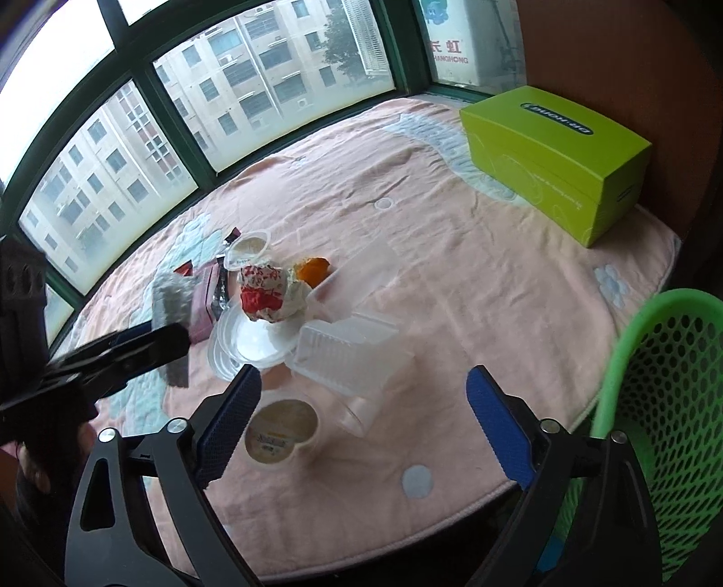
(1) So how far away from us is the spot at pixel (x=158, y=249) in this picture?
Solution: 50.2 centimetres
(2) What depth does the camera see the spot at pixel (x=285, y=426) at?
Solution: 17.2 centimetres
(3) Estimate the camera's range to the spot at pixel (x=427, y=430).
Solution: 17.3 centimetres
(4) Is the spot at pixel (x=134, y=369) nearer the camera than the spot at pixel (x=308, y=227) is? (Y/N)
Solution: Y
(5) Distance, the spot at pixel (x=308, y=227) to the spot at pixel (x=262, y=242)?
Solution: 6.4 centimetres
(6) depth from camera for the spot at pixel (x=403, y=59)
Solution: 55.6 centimetres
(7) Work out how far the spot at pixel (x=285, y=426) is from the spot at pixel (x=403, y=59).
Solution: 83.7 centimetres
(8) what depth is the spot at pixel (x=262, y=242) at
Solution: 32.7 centimetres
